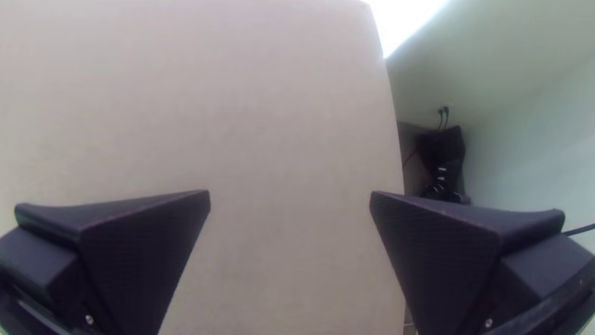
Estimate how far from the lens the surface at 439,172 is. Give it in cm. 143.6 cm
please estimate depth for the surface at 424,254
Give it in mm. 70 mm
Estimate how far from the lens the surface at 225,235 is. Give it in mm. 245 mm
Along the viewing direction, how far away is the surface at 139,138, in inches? 9.2 in
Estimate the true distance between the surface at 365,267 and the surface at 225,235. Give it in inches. 6.5 in
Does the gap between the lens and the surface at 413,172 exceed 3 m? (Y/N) N
